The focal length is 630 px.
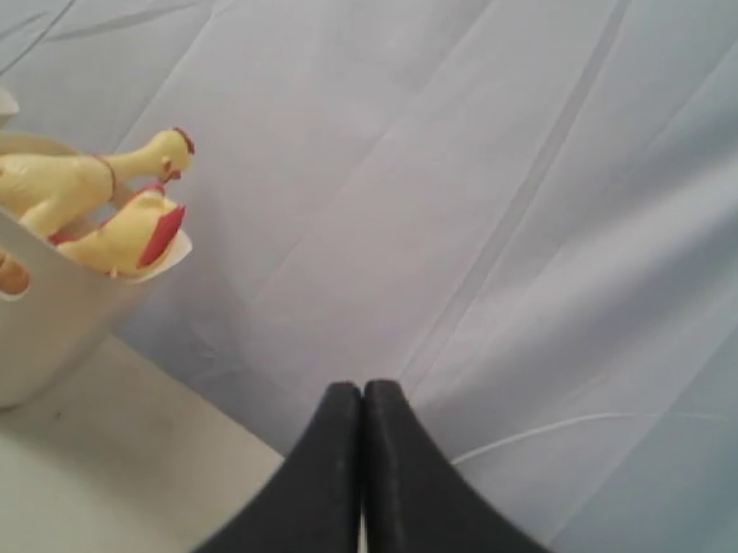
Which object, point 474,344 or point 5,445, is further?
point 474,344

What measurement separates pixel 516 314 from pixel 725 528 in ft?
1.34

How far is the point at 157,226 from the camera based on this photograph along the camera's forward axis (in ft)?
1.20

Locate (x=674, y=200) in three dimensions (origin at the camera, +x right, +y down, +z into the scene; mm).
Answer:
(386, -96, 800)

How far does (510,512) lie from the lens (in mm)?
888

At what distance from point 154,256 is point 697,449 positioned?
781 mm

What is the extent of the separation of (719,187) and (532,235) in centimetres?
23.5

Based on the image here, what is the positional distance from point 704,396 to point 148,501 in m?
0.70

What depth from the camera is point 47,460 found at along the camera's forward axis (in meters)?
0.47

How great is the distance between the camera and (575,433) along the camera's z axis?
86.3 cm

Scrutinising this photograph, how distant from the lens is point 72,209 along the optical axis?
55.0 cm

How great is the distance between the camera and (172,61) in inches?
29.64

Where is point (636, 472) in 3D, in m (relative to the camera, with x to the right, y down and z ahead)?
(0.361, 0.264, 0.867)

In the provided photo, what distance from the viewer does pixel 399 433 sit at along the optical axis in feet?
0.31

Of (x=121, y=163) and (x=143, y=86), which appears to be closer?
(x=121, y=163)

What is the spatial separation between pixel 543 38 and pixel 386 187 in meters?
0.26

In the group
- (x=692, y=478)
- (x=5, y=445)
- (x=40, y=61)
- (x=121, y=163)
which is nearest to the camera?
(x=5, y=445)

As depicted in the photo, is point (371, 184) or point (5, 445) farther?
point (371, 184)

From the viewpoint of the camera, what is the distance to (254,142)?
30.49 inches

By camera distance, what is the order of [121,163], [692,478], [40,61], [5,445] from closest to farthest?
1. [5,445]
2. [121,163]
3. [40,61]
4. [692,478]

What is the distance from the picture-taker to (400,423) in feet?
0.32

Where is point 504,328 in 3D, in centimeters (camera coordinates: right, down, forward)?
(17.9, 6.8, 83.6)

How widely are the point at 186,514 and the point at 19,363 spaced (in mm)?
188
